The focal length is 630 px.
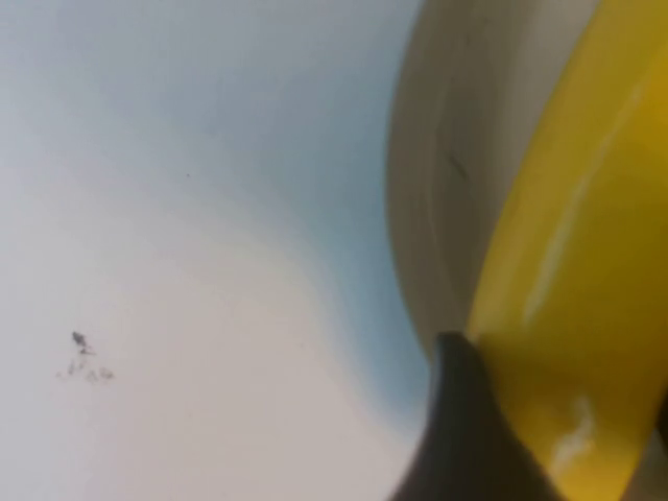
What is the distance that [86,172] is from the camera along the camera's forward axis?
0.171 m

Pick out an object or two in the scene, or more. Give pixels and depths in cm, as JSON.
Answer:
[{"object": "held banana", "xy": [564, 293], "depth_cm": 10.8}, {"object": "plate", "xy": [438, 157], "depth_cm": 16.5}]

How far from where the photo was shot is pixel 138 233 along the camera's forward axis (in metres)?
0.172

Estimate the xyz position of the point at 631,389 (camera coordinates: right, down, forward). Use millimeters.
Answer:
(55, 24, 113)

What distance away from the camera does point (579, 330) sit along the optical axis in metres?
0.109

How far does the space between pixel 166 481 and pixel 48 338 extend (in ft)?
0.171

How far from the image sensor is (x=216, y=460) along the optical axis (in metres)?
0.178

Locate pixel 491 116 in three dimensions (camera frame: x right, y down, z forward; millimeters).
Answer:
(43, -36, 163)

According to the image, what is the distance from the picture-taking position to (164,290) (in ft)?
0.569

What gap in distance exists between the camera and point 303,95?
0.167 metres

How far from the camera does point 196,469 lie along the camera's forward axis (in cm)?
17.8

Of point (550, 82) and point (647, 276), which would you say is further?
point (550, 82)

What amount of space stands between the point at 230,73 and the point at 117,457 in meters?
0.111

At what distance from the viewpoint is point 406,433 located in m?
0.176

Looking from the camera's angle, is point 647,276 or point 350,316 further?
point 350,316

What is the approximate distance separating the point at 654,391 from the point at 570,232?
3.6 centimetres

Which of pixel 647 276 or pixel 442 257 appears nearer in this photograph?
pixel 647 276

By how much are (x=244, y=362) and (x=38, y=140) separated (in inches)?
3.23
